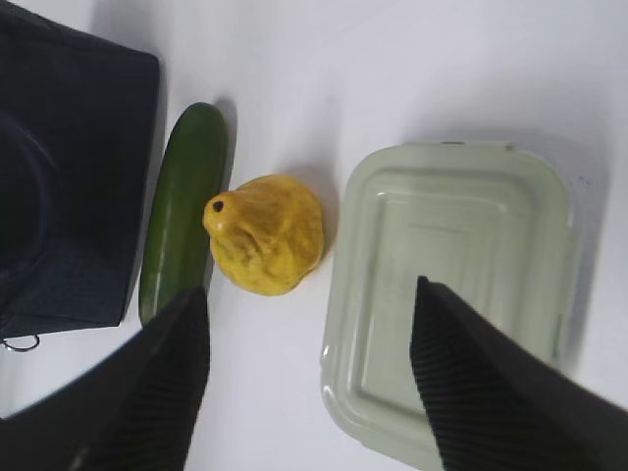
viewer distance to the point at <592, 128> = 23.4 centimetres.
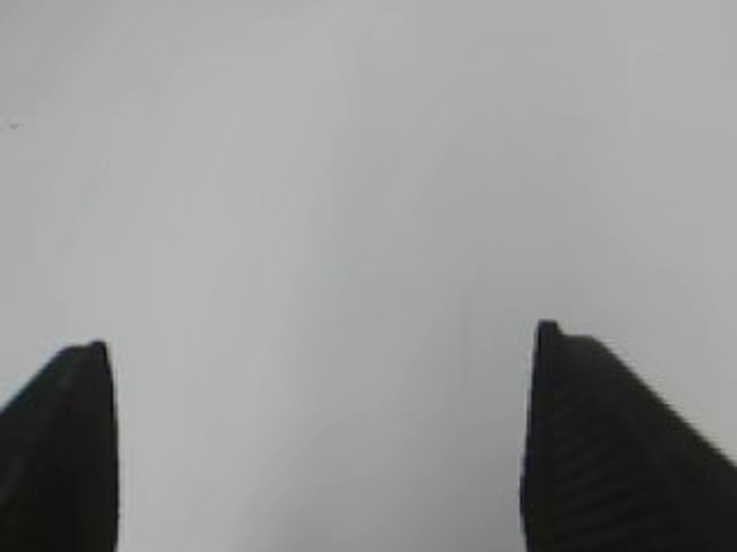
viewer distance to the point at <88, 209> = 38.1 centimetres.
